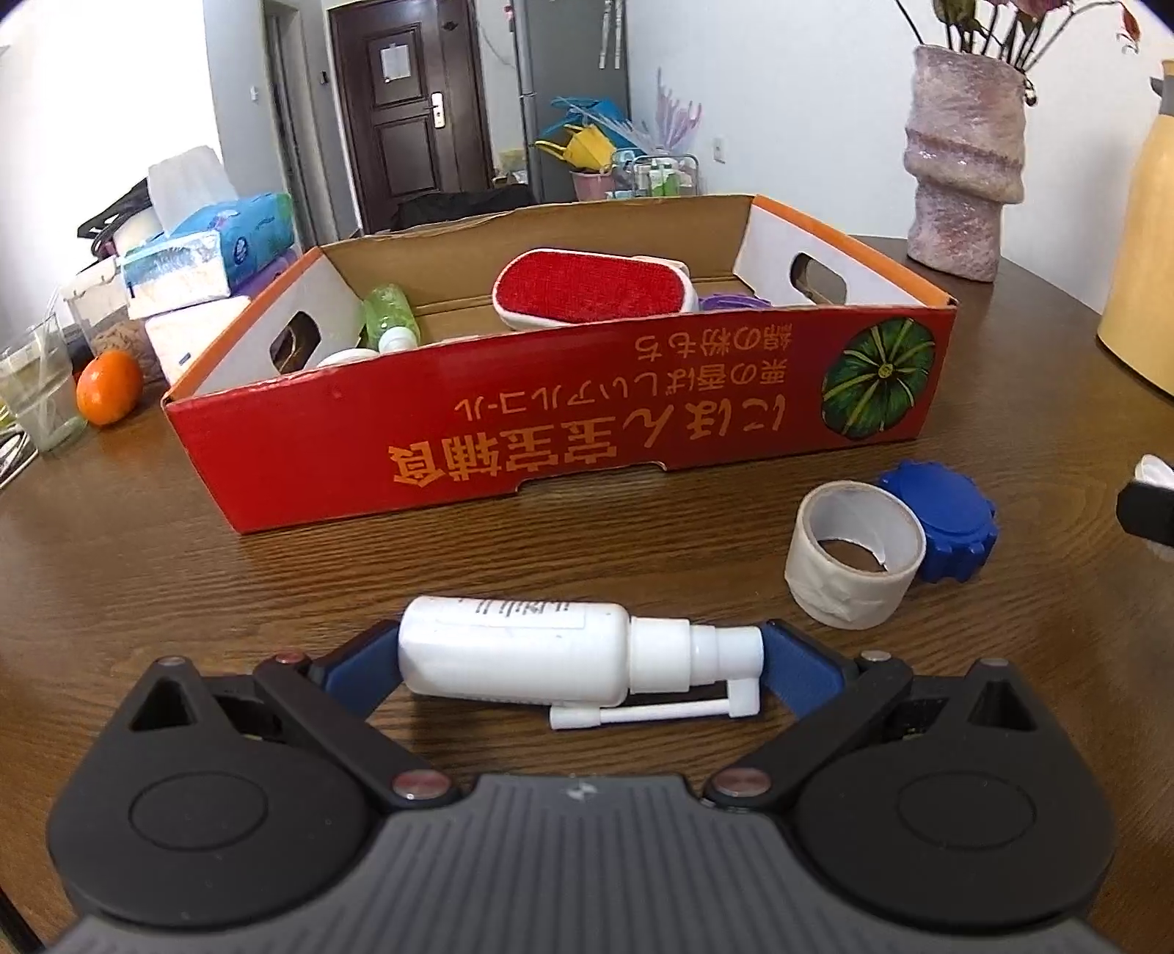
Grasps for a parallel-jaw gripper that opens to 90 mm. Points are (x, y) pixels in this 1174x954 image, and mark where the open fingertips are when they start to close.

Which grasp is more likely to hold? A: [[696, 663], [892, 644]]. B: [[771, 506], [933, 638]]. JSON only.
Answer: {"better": "B", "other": "slips"}

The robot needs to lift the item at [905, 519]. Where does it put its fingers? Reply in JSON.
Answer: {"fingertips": [[752, 531], [943, 604]]}

